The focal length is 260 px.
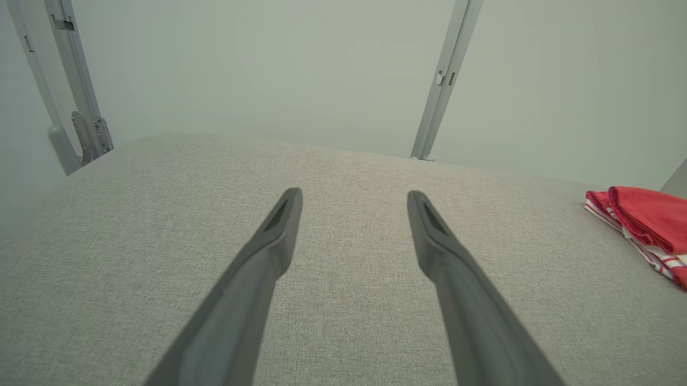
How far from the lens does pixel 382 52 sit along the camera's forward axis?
2.155 ft

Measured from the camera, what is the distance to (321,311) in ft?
0.694

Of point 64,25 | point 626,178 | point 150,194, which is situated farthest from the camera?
point 626,178

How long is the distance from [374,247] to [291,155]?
0.734ft

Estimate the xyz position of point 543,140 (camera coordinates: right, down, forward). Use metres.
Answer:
(0.614, -0.136, 0.798)

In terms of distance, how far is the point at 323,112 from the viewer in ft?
2.393

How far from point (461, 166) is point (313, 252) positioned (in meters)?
0.362

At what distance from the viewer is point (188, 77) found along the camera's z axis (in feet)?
2.208

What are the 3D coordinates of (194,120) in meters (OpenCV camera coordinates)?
(-0.423, -0.180, 0.732)

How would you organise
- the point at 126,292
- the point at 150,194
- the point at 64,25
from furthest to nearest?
the point at 64,25 → the point at 150,194 → the point at 126,292

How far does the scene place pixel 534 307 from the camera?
0.240 m

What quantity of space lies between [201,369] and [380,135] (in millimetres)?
753

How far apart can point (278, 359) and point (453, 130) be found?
0.759 metres

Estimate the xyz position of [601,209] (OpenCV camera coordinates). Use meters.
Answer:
(0.406, 0.039, 0.399)

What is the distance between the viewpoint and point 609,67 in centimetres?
68.8

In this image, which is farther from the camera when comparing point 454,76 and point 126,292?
point 454,76

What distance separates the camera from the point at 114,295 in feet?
0.647

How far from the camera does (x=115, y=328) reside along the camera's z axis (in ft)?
0.590

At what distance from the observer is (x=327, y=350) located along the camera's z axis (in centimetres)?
19.0

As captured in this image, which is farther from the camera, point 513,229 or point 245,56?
point 245,56

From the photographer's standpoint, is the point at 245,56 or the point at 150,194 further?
the point at 245,56

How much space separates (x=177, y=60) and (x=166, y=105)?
133 mm

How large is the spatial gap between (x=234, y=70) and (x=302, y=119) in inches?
8.33
